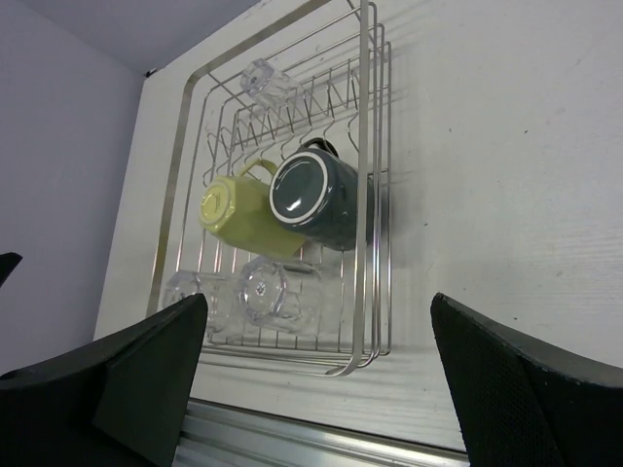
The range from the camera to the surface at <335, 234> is 0.382 m.
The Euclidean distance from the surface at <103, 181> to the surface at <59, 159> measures 0.097 m.
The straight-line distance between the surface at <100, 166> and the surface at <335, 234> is 0.738 m.
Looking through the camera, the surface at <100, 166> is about 0.878 m away.
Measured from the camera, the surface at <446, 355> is 0.129 m away.
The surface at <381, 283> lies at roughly 0.414 m from the camera.
